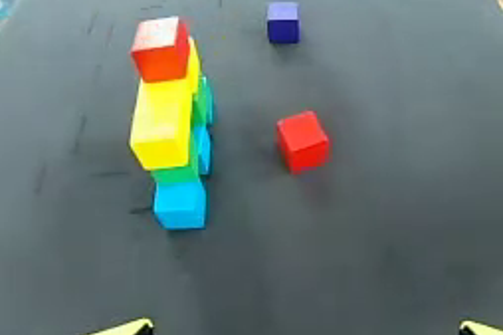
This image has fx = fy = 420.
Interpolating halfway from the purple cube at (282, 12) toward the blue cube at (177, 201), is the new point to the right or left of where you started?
left
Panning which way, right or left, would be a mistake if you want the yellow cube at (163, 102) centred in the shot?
right
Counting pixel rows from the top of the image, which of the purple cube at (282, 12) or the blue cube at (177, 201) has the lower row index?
the purple cube
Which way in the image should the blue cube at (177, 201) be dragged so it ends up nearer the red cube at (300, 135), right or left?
right
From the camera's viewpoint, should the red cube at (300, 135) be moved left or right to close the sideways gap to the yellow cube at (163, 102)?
left
